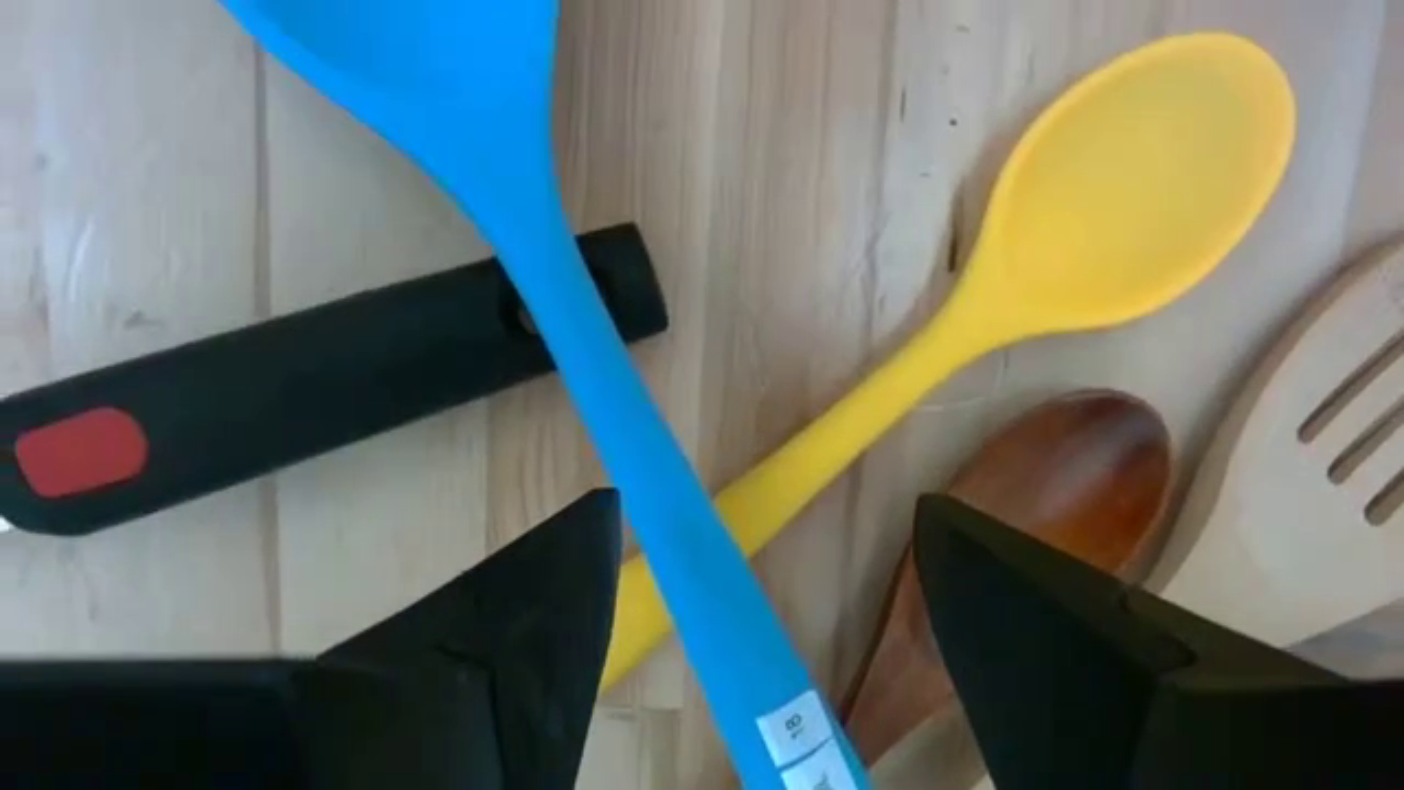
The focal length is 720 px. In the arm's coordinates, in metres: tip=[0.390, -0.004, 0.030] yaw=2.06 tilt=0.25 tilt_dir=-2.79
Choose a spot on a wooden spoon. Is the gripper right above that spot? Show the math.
Wooden spoon: at (1069, 472)
Going straight down, the gripper lands at: (750, 472)
Error right in the picture: about 0.063 m
Error up in the picture: about -0.001 m
Picture right, in the arm's axes = (cos(yaw), sin(yaw)) = (cos(2.06), sin(2.06)) = (-0.470, 0.883)
Picture up, in the arm's axes = (-sin(yaw), cos(yaw)) = (-0.883, -0.470)
Move = error right * picture right + error up * picture up = 0.063 * (-0.470, 0.883) + (-0.001) * (-0.883, -0.470) = (-0.029, 0.056) m
New position = tip + move = (0.390, -0.004) + (-0.029, 0.056) = (0.361, 0.052) m
Distance to move = sqrt((-0.029)^2 + 0.056^2) = 0.063 m
Lined up (within 0.02 m)? 0.063 >= 0.02, so no
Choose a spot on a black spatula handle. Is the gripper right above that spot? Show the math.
Black spatula handle: at (159, 429)
Going straight down, the gripper lands at: (750, 472)
Error right in the picture: about -0.103 m
Error up in the picture: about 0.012 m
Picture right, in the arm's axes = (cos(yaw), sin(yaw)) = (cos(2.06), sin(2.06)) = (-0.470, 0.883)
Picture up, in the arm's axes = (-sin(yaw), cos(yaw)) = (-0.883, -0.470)
Move = error right * picture right + error up * picture up = -0.103 * (-0.470, 0.883) + 0.012 * (-0.883, -0.470) = (0.038, -0.097) m
New position = tip + move = (0.390, -0.004) + (0.038, -0.097) = (0.428, -0.101) m
Distance to move = sqrt(0.038^2 + (-0.097)^2) = 0.104 m
Lined up (within 0.02 m)? 0.104 >= 0.02, so no
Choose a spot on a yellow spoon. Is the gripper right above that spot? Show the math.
Yellow spoon: at (1148, 163)
Going straight down, the gripper lands at: (750, 472)
Error right in the picture: about 0.073 m
Error up in the picture: about 0.059 m
Picture right, in the arm's axes = (cos(yaw), sin(yaw)) = (cos(2.06), sin(2.06)) = (-0.470, 0.883)
Picture up, in the arm's axes = (-sin(yaw), cos(yaw)) = (-0.883, -0.470)
Move = error right * picture right + error up * picture up = 0.073 * (-0.470, 0.883) + 0.059 * (-0.883, -0.470) = (-0.086, 0.037) m
New position = tip + move = (0.390, -0.004) + (-0.086, 0.037) = (0.304, 0.033) m
Distance to move = sqrt((-0.086)^2 + 0.037^2) = 0.094 m
Lined up (within 0.02 m)? 0.094 >= 0.02, so no
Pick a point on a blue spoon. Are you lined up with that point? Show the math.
Blue spoon: at (431, 64)
Going straight down, the gripper lands at: (750, 472)
Error right in the picture: about -0.053 m
Error up in the picture: about 0.070 m
Picture right, in the arm's axes = (cos(yaw), sin(yaw)) = (cos(2.06), sin(2.06)) = (-0.470, 0.883)
Picture up, in the arm's axes = (-sin(yaw), cos(yaw)) = (-0.883, -0.470)
Move = error right * picture right + error up * picture up = -0.053 * (-0.470, 0.883) + 0.070 * (-0.883, -0.470) = (-0.037, -0.080) m
New position = tip + move = (0.390, -0.004) + (-0.037, -0.080) = (0.353, -0.084) m
Distance to move = sqrt((-0.037)^2 + (-0.080)^2) = 0.088 m
Lined up (within 0.02 m)? 0.088 >= 0.02, so no
